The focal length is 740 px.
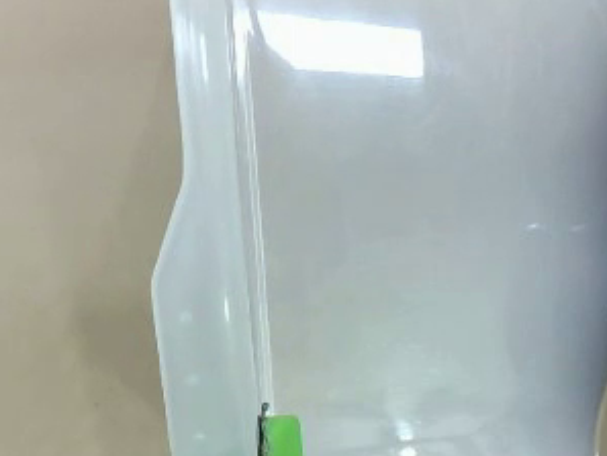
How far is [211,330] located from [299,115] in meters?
0.080

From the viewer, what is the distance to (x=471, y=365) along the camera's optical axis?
210 millimetres

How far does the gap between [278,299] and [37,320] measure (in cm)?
6.8

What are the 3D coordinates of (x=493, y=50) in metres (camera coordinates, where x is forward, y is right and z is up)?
(0.180, 0.048, 0.045)

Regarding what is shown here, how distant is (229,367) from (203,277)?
1.5 cm

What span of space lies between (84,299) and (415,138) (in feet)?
0.323

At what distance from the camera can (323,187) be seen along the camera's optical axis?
7.29 inches

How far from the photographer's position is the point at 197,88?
10.9cm

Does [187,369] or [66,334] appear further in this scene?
[66,334]

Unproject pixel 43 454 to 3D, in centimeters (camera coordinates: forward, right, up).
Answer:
(21.0, -7.9, -6.9)

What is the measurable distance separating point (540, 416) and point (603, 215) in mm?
64

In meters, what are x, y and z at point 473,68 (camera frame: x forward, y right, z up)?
(0.181, 0.043, 0.040)

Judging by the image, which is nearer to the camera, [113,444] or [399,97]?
[399,97]

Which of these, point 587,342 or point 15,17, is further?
point 587,342

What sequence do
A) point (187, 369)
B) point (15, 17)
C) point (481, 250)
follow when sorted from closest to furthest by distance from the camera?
point (187, 369) → point (15, 17) → point (481, 250)

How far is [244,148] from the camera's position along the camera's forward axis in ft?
0.589

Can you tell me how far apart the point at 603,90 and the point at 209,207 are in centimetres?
12.6

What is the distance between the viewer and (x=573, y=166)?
194 millimetres

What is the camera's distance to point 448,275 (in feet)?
0.653

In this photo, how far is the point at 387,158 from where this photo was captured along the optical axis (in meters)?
0.185

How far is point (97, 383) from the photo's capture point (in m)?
0.205

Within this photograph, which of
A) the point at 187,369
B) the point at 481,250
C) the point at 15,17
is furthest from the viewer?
the point at 481,250

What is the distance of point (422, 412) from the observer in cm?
21.3
